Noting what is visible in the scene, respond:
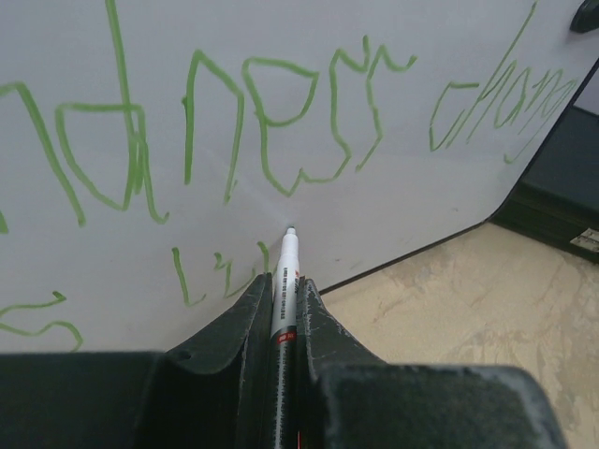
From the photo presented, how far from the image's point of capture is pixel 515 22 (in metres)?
0.165

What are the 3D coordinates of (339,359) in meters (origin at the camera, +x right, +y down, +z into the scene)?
(0.007, 0.026, 0.071)

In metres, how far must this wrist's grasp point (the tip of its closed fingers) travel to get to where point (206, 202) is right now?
0.047

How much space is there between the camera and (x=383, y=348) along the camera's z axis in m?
0.278

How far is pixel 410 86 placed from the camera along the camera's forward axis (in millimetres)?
161

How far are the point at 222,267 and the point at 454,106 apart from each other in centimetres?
14.4

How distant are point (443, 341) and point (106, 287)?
249 mm

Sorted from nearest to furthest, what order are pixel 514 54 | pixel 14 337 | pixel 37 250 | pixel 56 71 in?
pixel 56 71, pixel 37 250, pixel 14 337, pixel 514 54

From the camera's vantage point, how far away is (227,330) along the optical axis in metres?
0.086

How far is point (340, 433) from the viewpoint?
0.031m

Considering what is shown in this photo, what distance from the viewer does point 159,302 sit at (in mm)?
178

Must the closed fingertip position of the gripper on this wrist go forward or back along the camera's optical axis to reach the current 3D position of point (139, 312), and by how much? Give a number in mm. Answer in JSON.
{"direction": "forward", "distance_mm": 27}

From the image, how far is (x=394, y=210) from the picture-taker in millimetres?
231

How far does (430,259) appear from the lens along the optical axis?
0.339 m

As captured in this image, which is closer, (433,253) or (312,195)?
(312,195)

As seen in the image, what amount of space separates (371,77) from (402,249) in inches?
6.43

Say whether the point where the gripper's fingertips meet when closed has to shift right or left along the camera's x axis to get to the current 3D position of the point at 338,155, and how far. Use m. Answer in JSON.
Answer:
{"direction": "right", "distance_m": 0.023}

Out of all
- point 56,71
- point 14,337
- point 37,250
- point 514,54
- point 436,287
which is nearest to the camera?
point 56,71

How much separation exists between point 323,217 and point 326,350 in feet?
0.410

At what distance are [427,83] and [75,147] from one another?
0.466 feet

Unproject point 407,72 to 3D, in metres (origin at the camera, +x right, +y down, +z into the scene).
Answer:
(0.043, -0.066, 0.154)

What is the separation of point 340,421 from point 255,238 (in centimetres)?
15.3

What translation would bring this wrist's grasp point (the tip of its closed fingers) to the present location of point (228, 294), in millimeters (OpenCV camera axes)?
(-35, 13, 56)

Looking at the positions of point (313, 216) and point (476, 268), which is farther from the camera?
point (476, 268)

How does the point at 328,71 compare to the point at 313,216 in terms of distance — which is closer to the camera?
the point at 328,71

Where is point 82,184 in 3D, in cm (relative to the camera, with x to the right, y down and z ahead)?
(-7.2, -1.4, 11.7)

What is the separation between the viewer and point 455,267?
341 millimetres
